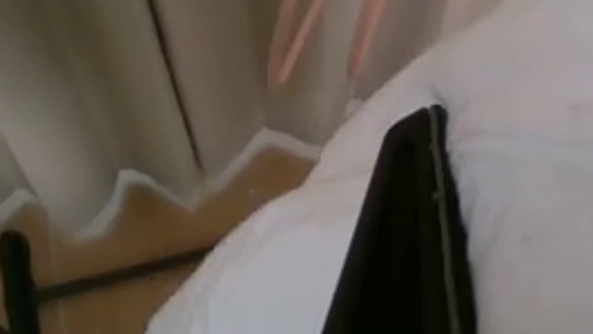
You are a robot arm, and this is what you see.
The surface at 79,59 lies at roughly 101.3 cm from the camera.
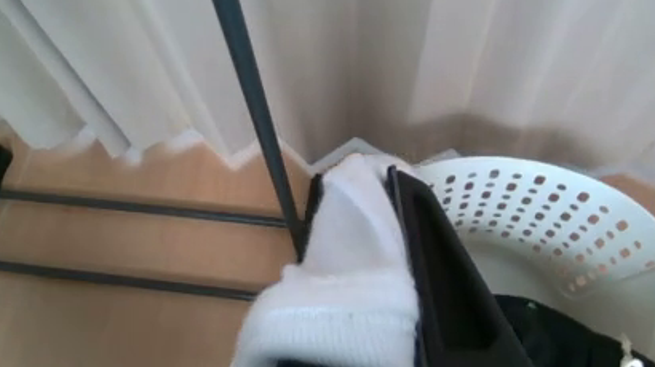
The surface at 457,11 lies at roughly 77.6 cm from the camera.
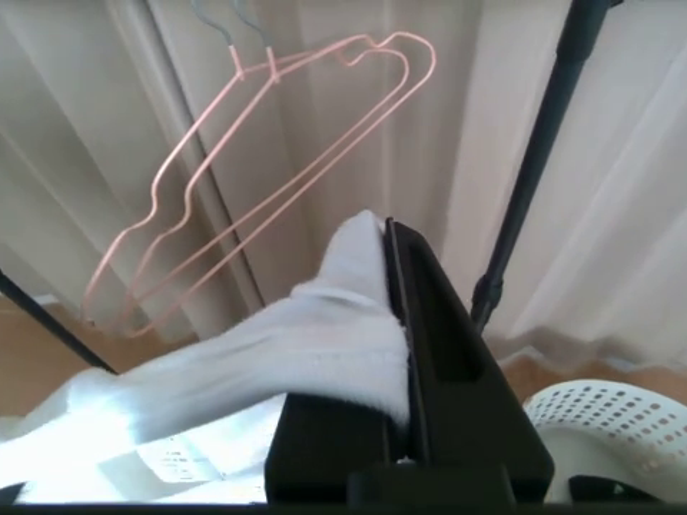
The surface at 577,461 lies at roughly 119.2 cm from the camera.
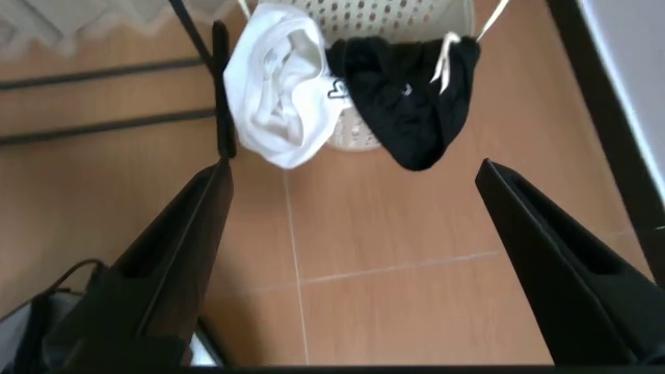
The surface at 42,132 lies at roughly 88.8 cm from the camera.
